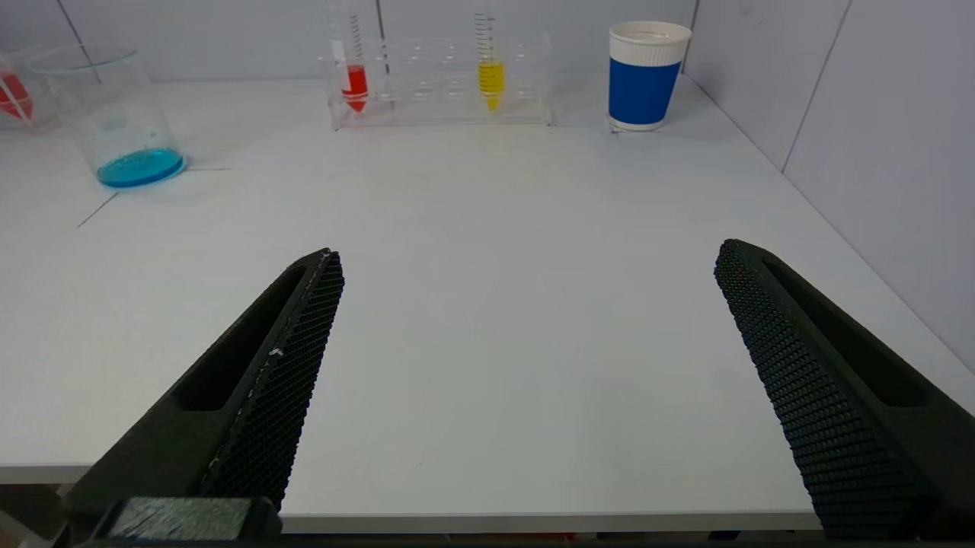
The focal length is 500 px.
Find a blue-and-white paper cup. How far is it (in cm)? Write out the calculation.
Location: (648, 43)
Opposite edges: (610, 75), (676, 76)
Size in pixels = √((676 - 610)² + (76 - 75)²) = 66 px
Physical size ≈ 6.3 cm
Distance from the camera = focal length · physical size / size in pixels = 500 · 6.3 / 66 = 47.7 cm
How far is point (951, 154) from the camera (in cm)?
27.4
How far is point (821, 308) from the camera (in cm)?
9.5
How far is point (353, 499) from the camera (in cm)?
21.8
